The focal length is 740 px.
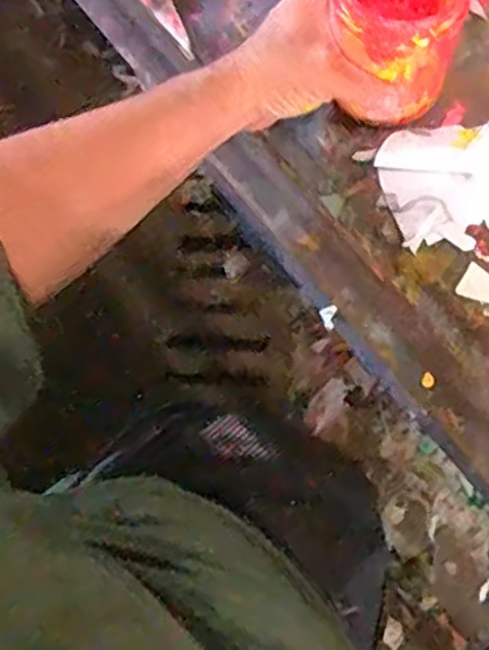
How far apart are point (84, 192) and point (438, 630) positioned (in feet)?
3.91

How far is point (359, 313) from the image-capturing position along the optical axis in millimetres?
567

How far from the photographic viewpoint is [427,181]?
0.56 metres

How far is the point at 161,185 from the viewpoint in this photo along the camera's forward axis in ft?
1.63

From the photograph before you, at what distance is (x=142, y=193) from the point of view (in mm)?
483

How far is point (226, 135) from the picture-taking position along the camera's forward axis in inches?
20.10

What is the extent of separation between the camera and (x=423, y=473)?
146.1 cm

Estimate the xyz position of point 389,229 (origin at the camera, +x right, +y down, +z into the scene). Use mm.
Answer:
(115, -77, 571)

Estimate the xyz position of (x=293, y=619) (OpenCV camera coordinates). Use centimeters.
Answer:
(2.9, 15.4, 42.5)

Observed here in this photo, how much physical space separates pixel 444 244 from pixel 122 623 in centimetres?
37.2

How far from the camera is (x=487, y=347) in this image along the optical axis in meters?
0.56

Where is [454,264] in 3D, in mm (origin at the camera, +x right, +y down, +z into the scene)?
(164, -48, 562)

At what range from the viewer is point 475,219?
0.56 metres

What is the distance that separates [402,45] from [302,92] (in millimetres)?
81

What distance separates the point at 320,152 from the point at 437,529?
1.04 m

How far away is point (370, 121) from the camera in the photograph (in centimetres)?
55.9
